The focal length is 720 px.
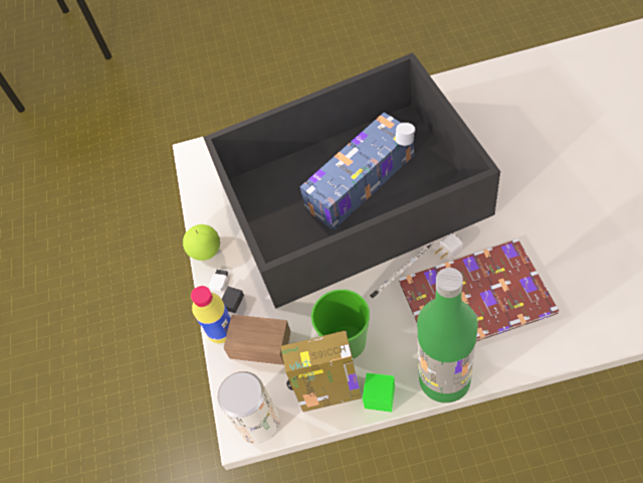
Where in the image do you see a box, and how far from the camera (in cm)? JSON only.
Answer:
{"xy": [322, 371], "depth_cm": 96.6}

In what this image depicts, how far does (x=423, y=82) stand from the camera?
1.255 meters

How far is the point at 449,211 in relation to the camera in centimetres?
115.3

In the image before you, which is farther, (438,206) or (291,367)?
(438,206)

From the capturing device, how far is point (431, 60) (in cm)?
250.9

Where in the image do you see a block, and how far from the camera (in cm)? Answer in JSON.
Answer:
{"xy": [379, 391], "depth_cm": 103.6}

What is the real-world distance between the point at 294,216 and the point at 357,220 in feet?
0.363

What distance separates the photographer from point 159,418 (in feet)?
6.329

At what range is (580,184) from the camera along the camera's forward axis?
123.1 cm

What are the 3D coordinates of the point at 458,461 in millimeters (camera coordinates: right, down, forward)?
(335, 537, 1774)

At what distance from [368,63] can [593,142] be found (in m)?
1.379

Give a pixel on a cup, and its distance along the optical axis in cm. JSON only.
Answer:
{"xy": [343, 317], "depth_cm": 112.3}

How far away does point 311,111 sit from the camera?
127.7 centimetres

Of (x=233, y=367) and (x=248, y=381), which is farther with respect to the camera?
(x=233, y=367)

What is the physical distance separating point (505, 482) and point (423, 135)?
90.6 cm

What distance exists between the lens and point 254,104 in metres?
2.507

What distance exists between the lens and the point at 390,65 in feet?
4.165

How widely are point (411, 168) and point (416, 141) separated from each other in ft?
0.206

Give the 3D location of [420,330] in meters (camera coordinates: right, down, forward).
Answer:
(0.125, 0.113, 0.916)
